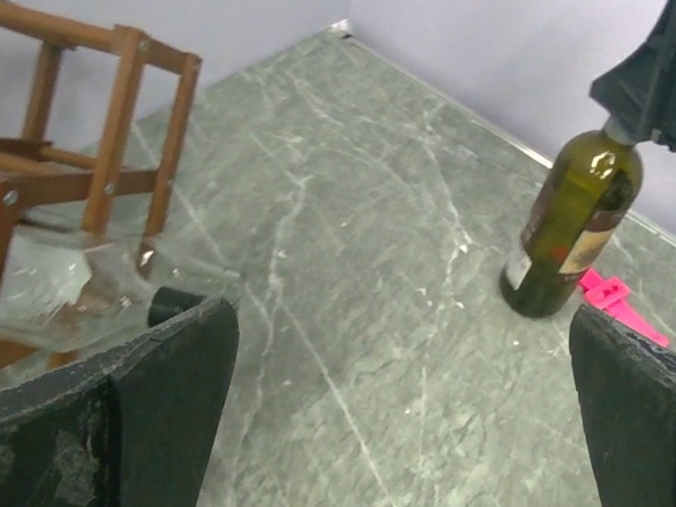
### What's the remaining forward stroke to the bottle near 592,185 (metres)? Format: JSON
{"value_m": 0.256}

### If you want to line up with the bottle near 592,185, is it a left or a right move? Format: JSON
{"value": "right"}

